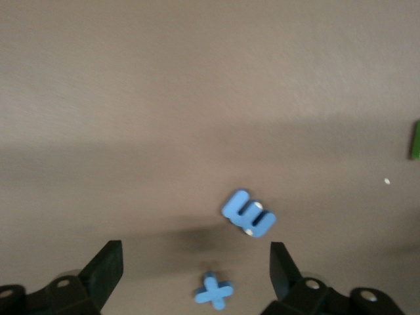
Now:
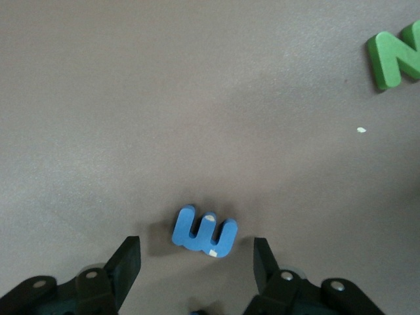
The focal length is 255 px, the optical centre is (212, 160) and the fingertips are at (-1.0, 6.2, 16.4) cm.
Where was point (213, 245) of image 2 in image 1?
[251, 226]
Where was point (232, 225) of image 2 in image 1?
[272, 216]
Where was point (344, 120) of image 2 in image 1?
[376, 170]
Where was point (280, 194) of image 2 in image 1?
[312, 206]
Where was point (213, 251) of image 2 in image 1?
[250, 230]
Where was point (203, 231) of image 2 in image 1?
[248, 212]
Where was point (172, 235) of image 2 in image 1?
[222, 208]
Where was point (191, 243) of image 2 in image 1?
[236, 219]
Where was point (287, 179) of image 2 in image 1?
[322, 197]
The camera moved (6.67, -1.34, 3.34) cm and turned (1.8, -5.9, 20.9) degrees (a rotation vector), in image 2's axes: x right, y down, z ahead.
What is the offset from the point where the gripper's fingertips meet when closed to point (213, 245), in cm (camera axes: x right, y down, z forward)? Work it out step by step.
In image 1: (251, 226)
Lens distortion: small
Without the rotation = (251, 226) rotated by (-1.8, 5.9, -20.9) degrees = (302, 213)
Disparity in x = 302 - 213 = 89 px
Pixels from centre = 302 - 212 = 90 px
Depth = (focal length * move right - pixels from centre * move ahead) / disparity = (255 * 6.67 - 90 * 3.34) / 89 = (1700.85 - 300.6) / 89 = 1400.25 / 89 = 15.7 cm
Right of the camera = (x - centre x) * depth / focal length = (213 - 212) * 15.7 / 255 = 0.1 cm
Down from the camera = (y - centre y) * depth / focal length = (245 - 160) * 15.7 / 255 = 5.2 cm
From the fingertips = (right, down, depth) - fingertips = (0.1, 5.2, 15.7) - (-1.0, 6.2, 16.4) = (1.1, -1.0, -0.7) cm
If I closed now, would that point be between the fingertips? yes
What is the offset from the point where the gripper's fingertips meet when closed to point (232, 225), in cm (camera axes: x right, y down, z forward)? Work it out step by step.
In image 1: (272, 216)
Lens distortion: small
Without the rotation = (272, 216) rotated by (-1.8, 5.9, -20.9) degrees = (319, 195)
Disparity in x = 319 - 232 = 87 px
Pixels from centre = 319 - 212 = 107 px
Depth = (focal length * move right - pixels from centre * move ahead) / disparity = (255 * 6.67 - 107 * 3.34) / 87 = (1700.85 - 357.38) / 87 = 1343.47 / 87 = 15.4 cm
Right of the camera = (x - centre x) * depth / focal length = (232 - 212) * 15.4 / 255 = 1.2 cm
Down from the camera = (y - centre y) * depth / focal length = (225 - 160) * 15.4 / 255 = 3.9 cm
From the fingertips = (right, down, depth) - fingertips = (1.2, 3.9, 15.4) - (-1.0, 6.2, 16.4) = (2.2, -2.3, -1.0) cm
If I closed now, would that point be between the fingertips? no
